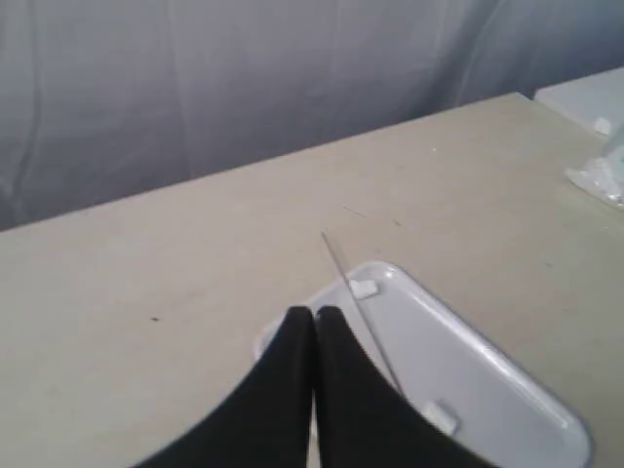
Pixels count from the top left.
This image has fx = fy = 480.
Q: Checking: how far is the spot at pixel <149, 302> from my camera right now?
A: By my estimate, the spot at pixel <149, 302> is 482 mm from the camera.
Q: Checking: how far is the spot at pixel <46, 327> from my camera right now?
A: By my estimate, the spot at pixel <46, 327> is 451 mm from the camera.
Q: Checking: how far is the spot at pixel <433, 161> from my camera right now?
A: By my estimate, the spot at pixel <433, 161> is 720 mm from the camera.
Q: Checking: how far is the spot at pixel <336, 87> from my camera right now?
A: By my estimate, the spot at pixel <336, 87> is 832 mm from the camera.
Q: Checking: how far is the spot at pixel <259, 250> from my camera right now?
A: By my estimate, the spot at pixel <259, 250> is 549 mm from the camera.
